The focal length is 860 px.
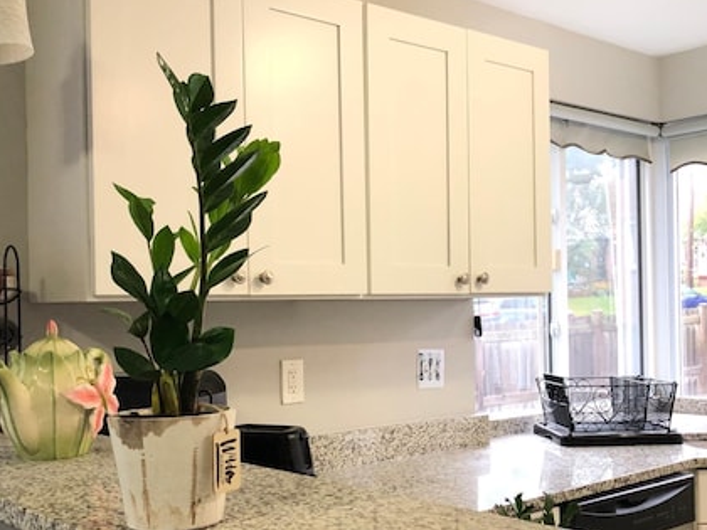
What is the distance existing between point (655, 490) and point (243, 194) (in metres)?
1.98

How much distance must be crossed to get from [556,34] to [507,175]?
41.8 inches

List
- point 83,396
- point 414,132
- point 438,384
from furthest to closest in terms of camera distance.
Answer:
point 438,384
point 414,132
point 83,396

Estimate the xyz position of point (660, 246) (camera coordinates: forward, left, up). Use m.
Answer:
(3.88, -1.36, 0.08)

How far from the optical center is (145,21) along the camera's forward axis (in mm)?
1835

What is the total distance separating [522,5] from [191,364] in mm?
2626

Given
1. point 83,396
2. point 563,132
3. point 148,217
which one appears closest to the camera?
point 148,217

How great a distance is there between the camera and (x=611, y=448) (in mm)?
2815

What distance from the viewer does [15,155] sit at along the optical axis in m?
1.99

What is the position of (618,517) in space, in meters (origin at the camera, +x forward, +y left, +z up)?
(2.34, -0.72, -0.69)

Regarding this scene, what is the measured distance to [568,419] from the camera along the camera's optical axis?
2.96 metres

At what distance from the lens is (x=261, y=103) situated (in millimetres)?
2039

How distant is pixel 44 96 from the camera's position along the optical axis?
75.4 inches

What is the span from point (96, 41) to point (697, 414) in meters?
2.87

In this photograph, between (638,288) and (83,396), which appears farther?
(638,288)

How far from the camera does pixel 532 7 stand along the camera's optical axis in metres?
3.19

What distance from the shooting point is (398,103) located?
2.33 meters

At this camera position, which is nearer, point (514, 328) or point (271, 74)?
point (271, 74)

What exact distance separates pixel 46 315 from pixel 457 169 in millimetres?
1180

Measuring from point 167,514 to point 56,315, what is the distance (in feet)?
4.01

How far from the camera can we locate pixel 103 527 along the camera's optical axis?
936 mm

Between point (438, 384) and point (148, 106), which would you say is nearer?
point (148, 106)

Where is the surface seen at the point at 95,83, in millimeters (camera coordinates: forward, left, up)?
(1755, 525, 369)
